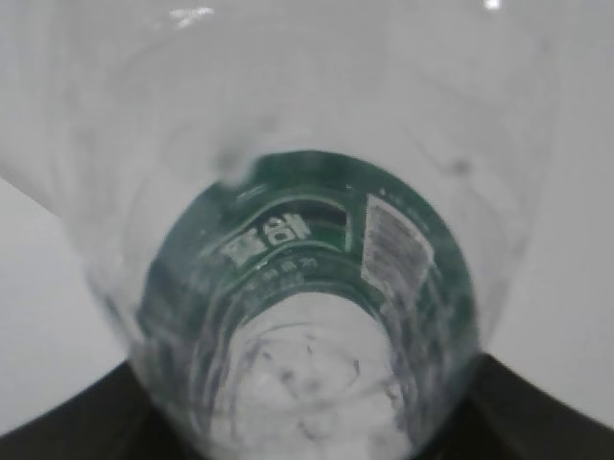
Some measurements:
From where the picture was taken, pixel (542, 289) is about 366mm away.
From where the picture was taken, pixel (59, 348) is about 301mm away.
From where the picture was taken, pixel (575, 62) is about 340mm away.
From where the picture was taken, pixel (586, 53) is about 338mm away.
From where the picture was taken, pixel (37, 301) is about 329mm away.
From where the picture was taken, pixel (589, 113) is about 342mm away.
